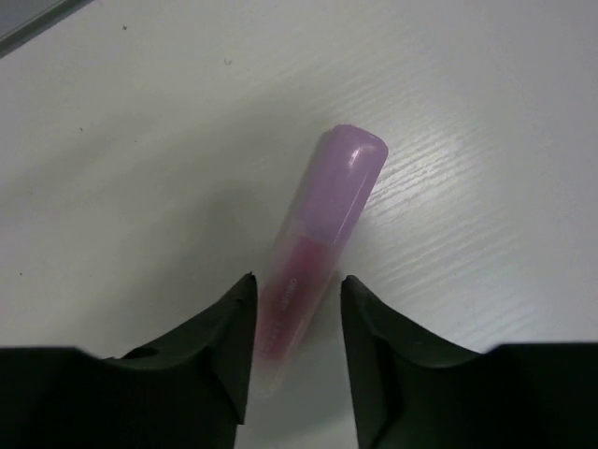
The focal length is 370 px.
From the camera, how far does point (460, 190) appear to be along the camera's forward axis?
0.155 meters

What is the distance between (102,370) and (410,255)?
137mm

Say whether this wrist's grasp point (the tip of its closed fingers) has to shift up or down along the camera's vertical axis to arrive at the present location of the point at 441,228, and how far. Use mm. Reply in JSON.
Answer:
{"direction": "up", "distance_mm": 22}

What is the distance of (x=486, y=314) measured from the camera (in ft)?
0.526

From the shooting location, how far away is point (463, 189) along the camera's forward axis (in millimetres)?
155

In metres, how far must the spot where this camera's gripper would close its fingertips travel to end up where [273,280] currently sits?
0.011

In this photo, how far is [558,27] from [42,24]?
21.1 centimetres

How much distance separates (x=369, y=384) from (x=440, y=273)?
0.085m

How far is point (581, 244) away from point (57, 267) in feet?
0.751

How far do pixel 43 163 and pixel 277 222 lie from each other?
104mm

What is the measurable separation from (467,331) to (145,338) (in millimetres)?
143

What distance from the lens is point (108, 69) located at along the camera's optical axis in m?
0.152

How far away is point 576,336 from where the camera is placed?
161 mm

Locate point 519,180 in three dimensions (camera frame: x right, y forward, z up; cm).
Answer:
(9.0, 15.4, 2.1)

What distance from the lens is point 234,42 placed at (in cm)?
15.0

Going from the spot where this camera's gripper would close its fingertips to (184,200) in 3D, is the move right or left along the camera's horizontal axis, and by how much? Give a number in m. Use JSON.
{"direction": "left", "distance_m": 0.049}

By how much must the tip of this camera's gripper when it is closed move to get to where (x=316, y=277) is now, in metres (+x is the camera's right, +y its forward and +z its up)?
(0.007, 0.001, 0.002)

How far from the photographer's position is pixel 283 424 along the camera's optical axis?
16.7 cm

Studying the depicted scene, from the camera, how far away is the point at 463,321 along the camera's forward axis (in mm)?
161

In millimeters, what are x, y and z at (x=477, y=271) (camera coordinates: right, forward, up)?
(74, 158, -18)

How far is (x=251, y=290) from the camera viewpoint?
0.424 ft

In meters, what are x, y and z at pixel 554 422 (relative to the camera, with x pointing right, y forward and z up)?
(0.021, 0.030, -0.016)
